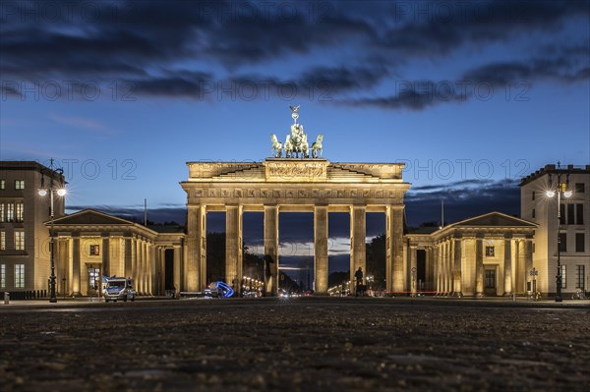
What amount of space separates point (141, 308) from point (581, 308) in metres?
24.1

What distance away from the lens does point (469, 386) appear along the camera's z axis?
9.53m

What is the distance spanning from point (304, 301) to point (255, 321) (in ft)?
110

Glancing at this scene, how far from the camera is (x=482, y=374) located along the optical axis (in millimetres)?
10742

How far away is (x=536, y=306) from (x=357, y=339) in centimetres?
3308

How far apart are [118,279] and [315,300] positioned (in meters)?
20.4

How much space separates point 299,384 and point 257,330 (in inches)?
396

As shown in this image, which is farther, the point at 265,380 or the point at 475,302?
the point at 475,302

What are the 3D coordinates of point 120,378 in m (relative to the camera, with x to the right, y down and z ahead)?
(-2.13, 2.24, 10.12)

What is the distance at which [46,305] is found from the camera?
49.6m

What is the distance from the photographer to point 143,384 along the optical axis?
31.3ft

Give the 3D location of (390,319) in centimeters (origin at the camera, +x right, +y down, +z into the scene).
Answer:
(301, 389, 2597)

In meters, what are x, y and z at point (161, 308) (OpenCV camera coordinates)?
(-6.94, 5.84, 43.12)

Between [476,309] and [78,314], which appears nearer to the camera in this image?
[78,314]

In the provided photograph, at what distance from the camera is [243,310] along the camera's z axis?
115 ft

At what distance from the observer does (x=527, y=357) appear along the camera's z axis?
1334 centimetres

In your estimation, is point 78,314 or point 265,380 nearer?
point 265,380

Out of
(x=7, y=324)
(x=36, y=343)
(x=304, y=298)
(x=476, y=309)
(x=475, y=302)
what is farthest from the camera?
(x=304, y=298)

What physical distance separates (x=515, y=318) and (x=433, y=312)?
5.45m

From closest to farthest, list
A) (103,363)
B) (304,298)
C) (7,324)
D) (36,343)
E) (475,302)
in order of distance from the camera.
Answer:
(103,363)
(36,343)
(7,324)
(475,302)
(304,298)

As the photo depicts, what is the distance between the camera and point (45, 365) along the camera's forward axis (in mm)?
11617

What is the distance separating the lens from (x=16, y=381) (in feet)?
32.5

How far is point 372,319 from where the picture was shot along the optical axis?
2603 cm
